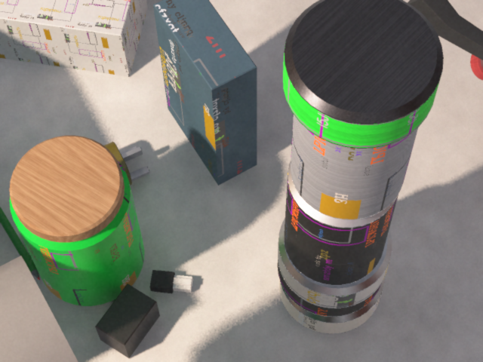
[request] Say whether pixel [12, 263] sits closer to the lens than the jar at [78, 219] does. (yes/no)
[reply] Yes
[request] Between pixel [179, 111] and the box at [208, 85], what's closest to the camera?
[reply] The box at [208, 85]
[request] What's the range from the camera to the plug at [170, 282] (mm)?
[reply] 887 mm
[request] what is distance of pixel [201, 239] to the camera
I need it in mm.
[reply] 917 mm
[request] Estimate depth: the can at [361, 71]. I need it in mm.
[reply] 566 mm
